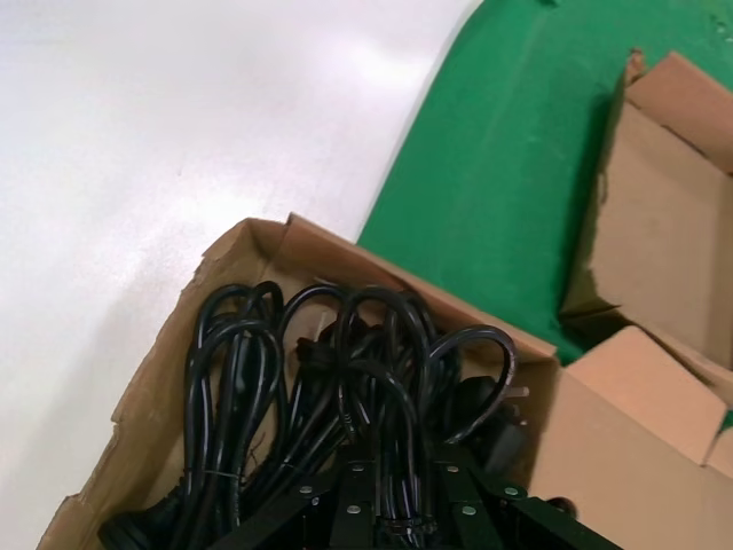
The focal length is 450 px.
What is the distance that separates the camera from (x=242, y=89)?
1.019ft

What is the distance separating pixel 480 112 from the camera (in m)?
0.36

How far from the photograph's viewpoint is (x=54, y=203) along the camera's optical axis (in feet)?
0.84

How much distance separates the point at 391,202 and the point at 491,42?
179 millimetres

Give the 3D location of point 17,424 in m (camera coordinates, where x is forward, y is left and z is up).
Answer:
(0.228, 0.180, -0.075)

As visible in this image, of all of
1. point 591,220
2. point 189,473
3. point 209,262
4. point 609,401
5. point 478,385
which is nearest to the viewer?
point 189,473

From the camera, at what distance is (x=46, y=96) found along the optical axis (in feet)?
0.89

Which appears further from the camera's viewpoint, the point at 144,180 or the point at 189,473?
the point at 144,180

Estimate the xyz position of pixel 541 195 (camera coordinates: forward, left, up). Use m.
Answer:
(0.366, -0.141, 0.067)

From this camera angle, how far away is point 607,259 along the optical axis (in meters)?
0.37

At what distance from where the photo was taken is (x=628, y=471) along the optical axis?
0.29 metres

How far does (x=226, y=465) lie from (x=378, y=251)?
162mm

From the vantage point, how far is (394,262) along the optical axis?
1.017 ft

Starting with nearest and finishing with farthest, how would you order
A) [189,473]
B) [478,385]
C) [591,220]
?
[189,473], [478,385], [591,220]

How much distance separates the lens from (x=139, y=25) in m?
0.30

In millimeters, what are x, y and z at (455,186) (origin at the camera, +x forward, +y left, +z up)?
(341, -65, 69)

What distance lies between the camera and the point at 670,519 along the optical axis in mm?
306

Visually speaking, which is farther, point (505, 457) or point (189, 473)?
point (505, 457)

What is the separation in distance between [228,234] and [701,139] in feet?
1.48

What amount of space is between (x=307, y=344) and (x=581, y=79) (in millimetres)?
363

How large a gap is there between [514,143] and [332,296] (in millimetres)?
211

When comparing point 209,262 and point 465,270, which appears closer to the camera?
point 209,262

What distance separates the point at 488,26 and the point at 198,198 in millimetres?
282
